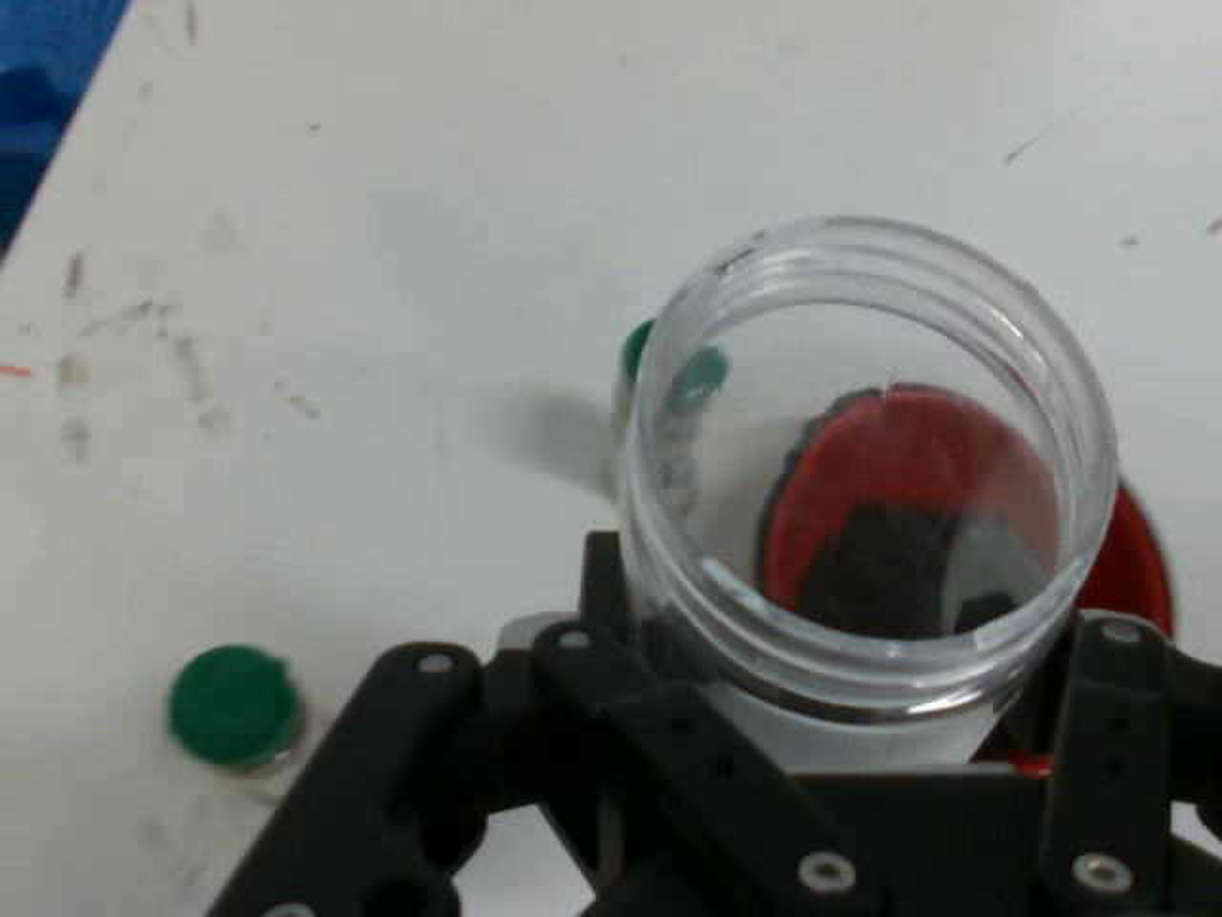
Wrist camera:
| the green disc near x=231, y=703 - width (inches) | 1.7 |
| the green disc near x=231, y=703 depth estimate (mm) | 351 |
